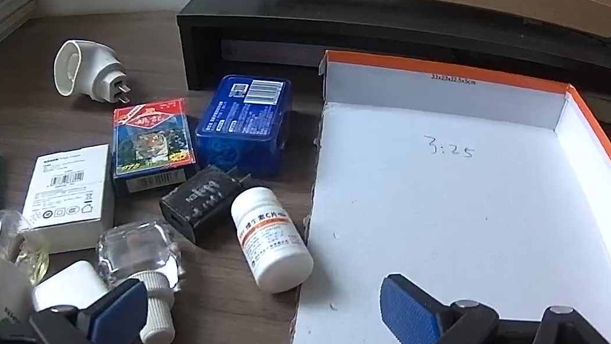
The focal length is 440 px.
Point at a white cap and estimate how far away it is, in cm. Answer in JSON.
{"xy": [158, 332], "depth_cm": 19.6}
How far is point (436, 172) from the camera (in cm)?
30.1
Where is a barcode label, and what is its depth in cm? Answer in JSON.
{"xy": [165, 178], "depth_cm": 29.7}
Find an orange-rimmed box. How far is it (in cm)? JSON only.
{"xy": [486, 186], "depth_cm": 28.9}
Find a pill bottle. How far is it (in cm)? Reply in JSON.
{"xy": [278, 258], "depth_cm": 21.8}
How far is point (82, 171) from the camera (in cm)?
28.0
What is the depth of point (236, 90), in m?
0.336
